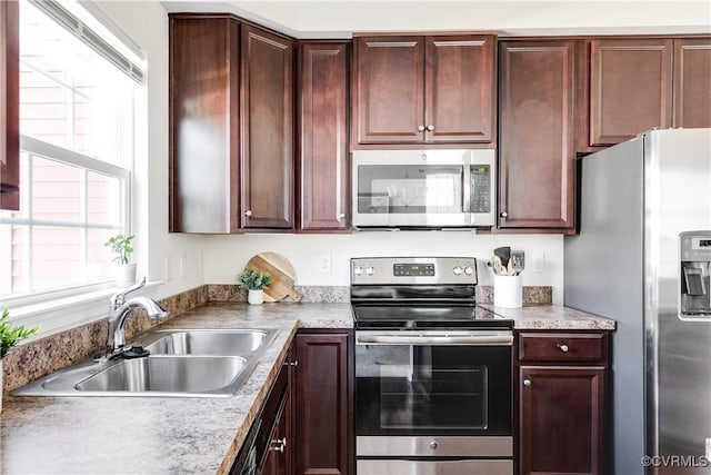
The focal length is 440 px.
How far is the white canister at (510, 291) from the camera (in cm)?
235.7
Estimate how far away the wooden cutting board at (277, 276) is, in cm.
260.7
